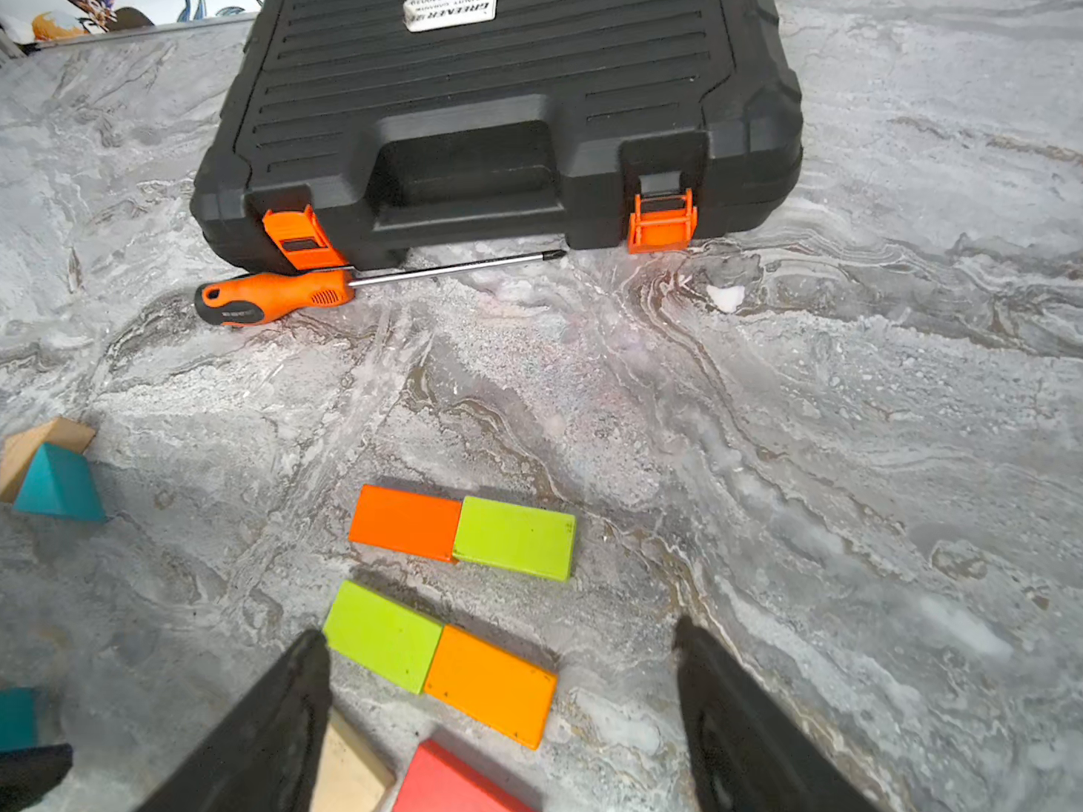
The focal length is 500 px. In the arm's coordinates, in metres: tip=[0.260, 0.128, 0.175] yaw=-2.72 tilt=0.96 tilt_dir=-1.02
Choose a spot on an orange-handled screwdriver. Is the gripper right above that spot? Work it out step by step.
Orange-handled screwdriver: pixel (280, 298)
Spot straight below the gripper: (570, 656)
Error right in the picture ≈ -0.185 m
Error up in the picture ≈ 0.199 m
Picture right, in the arm's axes = (cos(yaw), sin(yaw)) = (cos(-2.72), sin(-2.72)) = (-0.912, -0.409)
Picture up, in the arm's axes = (-sin(yaw), cos(yaw)) = (0.409, -0.912)
Move = error right × picture right + error up × picture up = -0.185 × (-0.912, -0.409) + 0.199 × (0.409, -0.912) = (0.250, -0.106) m
Target = tip + move = (0.260, 0.128) + (0.250, -0.106) = (0.510, 0.022) m
Distance to move = √(0.250² + (-0.106)²) = 0.272 m
Lined up (within 0.02 m)? 0.272 ≥ 0.02, so no
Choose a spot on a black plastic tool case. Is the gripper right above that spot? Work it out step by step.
Black plastic tool case: pixel (496, 94)
Spot straight below the gripper: (570, 656)
Error right in the picture ≈ -0.025 m
Error up in the picture ≈ 0.276 m
Picture right, in the arm's axes = (cos(yaw), sin(yaw)) = (cos(-2.72), sin(-2.72)) = (-0.912, -0.409)
Picture up, in the arm's axes = (-sin(yaw), cos(yaw)) = (0.409, -0.912)
Move = error right × picture right + error up × picture up = -0.025 × (-0.912, -0.409) + 0.276 × (0.409, -0.912) = (0.136, -0.241) m
Target = tip + move = (0.260, 0.128) + (0.136, -0.241) = (0.396, -0.113) m
Distance to move = √(0.136² + (-0.241)²) = 0.277 m
Lined up (within 0.02 m)? 0.277 ≥ 0.02, so no
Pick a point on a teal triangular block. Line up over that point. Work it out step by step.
Teal triangular block: pixel (59, 487)
Spot straight below the gripper: (570, 656)
Error right in the picture ≈ -0.315 m
Error up in the picture ≈ 0.083 m
Picture right, in the arm's axes = (cos(yaw), sin(yaw)) = (cos(-2.72), sin(-2.72)) = (-0.912, -0.409)
Picture up, in the arm's axes = (-sin(yaw), cos(yaw)) = (0.409, -0.912)
Move = error right × picture right + error up × picture up = -0.315 × (-0.912, -0.409) + 0.083 × (0.409, -0.912) = (0.321, 0.053) m
Target = tip + move = (0.260, 0.128) + (0.321, 0.053) = (0.581, 0.181) m
Distance to move = √(0.321² + 0.053²) = 0.325 m
Lined up before the move (within 0.02 m)? 0.325 ≥ 0.02, so no
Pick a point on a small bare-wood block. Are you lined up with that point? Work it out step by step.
Small bare-wood block: pixel (39, 439)
Spot straight below the gripper: (570, 656)
Error right in the picture ≈ -0.340 m
Error up in the picture ≈ 0.113 m
Picture right, in the arm's axes = (cos(yaw), sin(yaw)) = (cos(-2.72), sin(-2.72)) = (-0.912, -0.409)
Picture up, in the arm's axes = (-sin(yaw), cos(yaw)) = (0.409, -0.912)
Move = error right × picture right + error up × picture up = -0.340 × (-0.912, -0.409) + 0.113 × (0.409, -0.912) = (0.356, 0.036) m
Target = tip + move = (0.260, 0.128) + (0.356, 0.036) = (0.616, 0.164) m
Distance to move = √(0.356² + 0.036²) = 0.358 m
Lined up (within 0.02 m)? 0.358 ≥ 0.02, so no
